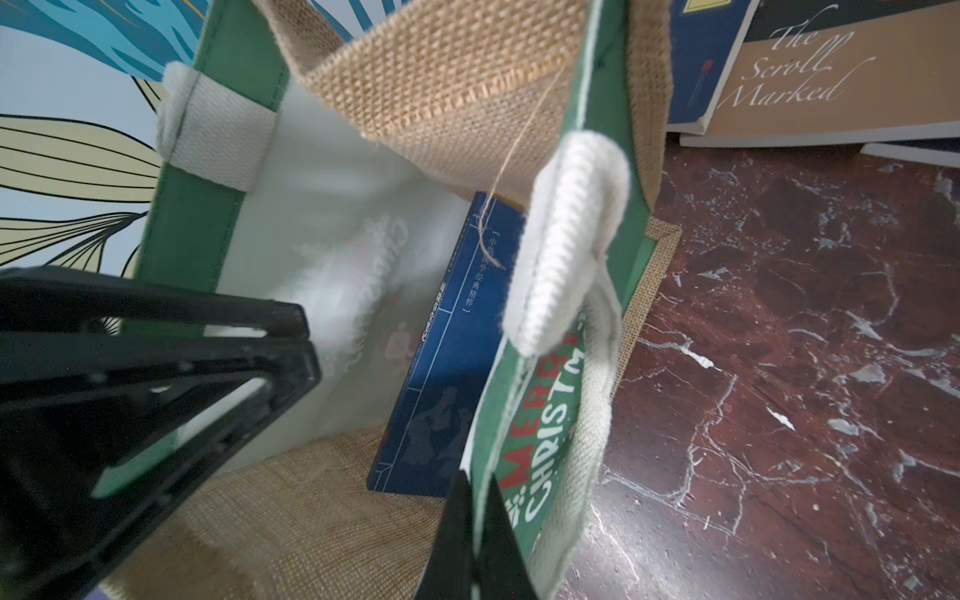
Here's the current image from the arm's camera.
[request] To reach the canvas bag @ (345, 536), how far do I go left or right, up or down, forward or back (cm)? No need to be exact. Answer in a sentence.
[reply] The move that takes the tool tip to the canvas bag @ (345, 536), in its own frame, is 7 cm left, 10 cm down and 5 cm forward.
